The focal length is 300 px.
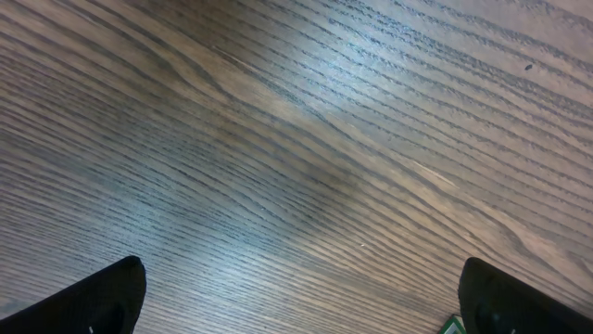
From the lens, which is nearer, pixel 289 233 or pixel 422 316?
pixel 289 233

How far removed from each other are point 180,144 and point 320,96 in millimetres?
68

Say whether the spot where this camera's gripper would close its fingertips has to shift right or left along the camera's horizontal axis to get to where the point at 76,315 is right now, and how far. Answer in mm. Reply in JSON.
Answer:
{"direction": "left", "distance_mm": 50}

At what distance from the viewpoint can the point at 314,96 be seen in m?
0.137

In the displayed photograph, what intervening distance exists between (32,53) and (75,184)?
0.057 metres

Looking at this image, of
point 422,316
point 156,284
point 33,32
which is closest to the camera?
point 33,32

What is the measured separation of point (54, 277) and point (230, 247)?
0.302 ft

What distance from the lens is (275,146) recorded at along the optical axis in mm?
143

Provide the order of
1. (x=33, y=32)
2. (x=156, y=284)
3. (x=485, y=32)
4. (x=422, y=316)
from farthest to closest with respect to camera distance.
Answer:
1. (x=422, y=316)
2. (x=156, y=284)
3. (x=485, y=32)
4. (x=33, y=32)

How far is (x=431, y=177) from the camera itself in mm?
160

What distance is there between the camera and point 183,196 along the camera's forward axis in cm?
14.7

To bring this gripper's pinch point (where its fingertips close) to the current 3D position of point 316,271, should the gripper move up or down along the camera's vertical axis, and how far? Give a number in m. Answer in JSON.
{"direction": "down", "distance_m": 0.026}

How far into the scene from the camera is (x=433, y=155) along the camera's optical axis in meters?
0.155

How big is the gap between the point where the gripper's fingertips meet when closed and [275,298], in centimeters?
9.3

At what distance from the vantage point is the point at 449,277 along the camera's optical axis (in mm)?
188

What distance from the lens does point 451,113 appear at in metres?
0.148

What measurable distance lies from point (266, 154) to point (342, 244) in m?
0.068

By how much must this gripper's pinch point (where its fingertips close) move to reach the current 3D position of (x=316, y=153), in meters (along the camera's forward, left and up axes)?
(0.052, -0.010, 0.041)

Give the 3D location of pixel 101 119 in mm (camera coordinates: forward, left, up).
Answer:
(130, 85, 21)

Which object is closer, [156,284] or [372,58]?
[372,58]

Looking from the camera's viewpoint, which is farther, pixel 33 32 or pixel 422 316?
pixel 422 316

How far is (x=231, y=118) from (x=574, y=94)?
0.566ft

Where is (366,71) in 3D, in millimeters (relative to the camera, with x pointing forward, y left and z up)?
(136, -31, 43)

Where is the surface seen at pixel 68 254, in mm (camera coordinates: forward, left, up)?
(151, 116, -44)

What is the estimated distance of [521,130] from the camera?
15.6 centimetres

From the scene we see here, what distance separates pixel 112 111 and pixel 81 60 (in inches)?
0.88

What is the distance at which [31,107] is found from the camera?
125 mm
